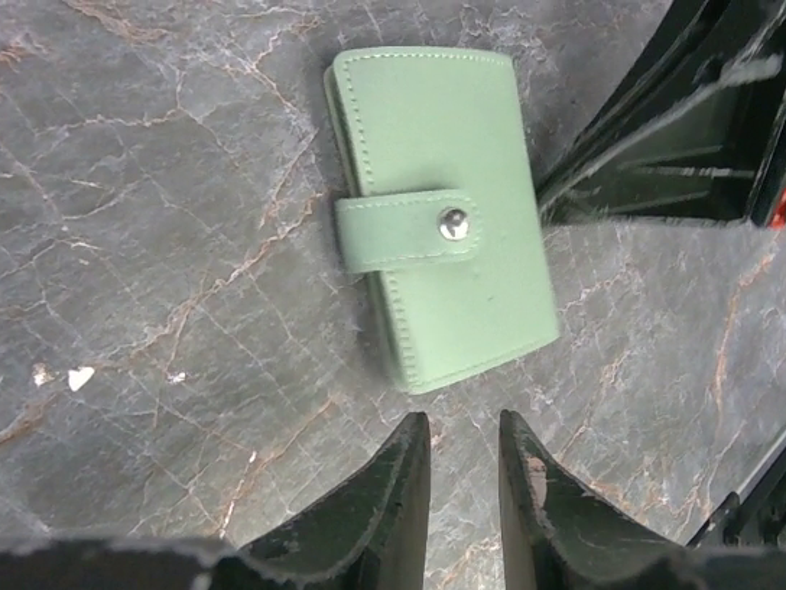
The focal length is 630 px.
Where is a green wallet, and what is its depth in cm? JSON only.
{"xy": [437, 213], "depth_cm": 19.0}
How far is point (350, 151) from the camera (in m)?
0.181
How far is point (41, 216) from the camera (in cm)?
14.1
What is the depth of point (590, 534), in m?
0.078
